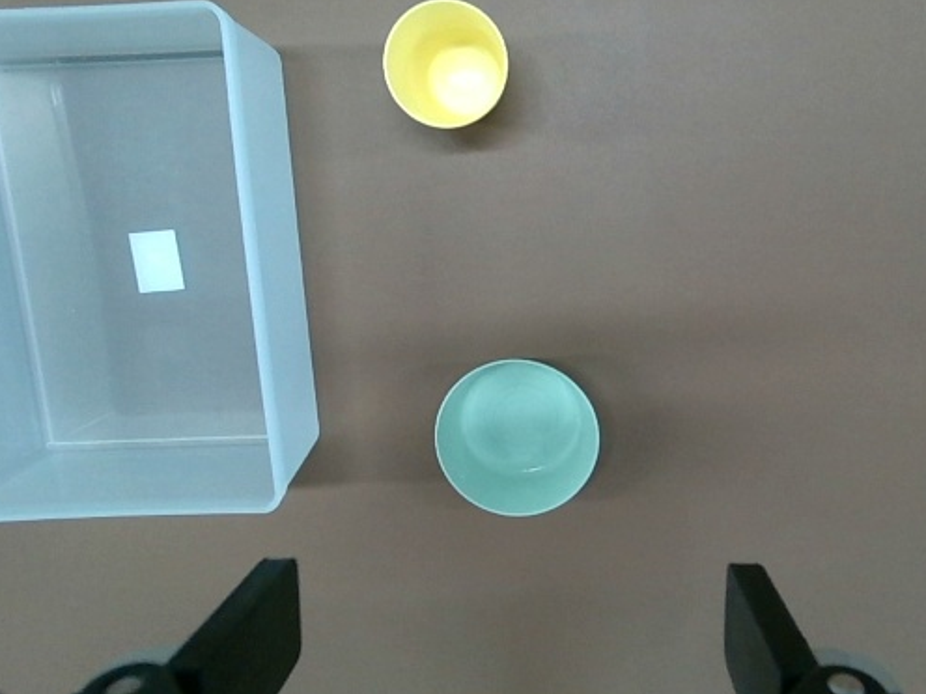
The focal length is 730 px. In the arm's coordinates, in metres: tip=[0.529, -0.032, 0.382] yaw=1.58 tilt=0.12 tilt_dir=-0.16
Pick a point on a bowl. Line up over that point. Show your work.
Bowl: pixel (516, 437)
Where the gripper would land: (558, 276)
Offset right in the image ≈ -0.036 m
Offset up in the image ≈ -0.130 m
Image right, in the arm's axes = (cos(yaw), sin(yaw)) = (cos(1.58), sin(1.58)) = (-0.009, 1.000)
Image up, in the arm's axes = (-sin(yaw), cos(yaw)) = (-1.000, -0.009)
Move = offset right * image right + offset up * image up = -0.036 * (-0.009, 1.000) + (-0.130) * (-1.000, -0.009) = (0.130, -0.035) m
New position = tip + move = (0.529, -0.032) + (0.130, -0.035) = (0.659, -0.067) m
Distance to move = sqrt(0.130^2 + (-0.035)^2) = 0.135 m
Lined up already (within 0.02 m)? 0.135 >= 0.02, so no
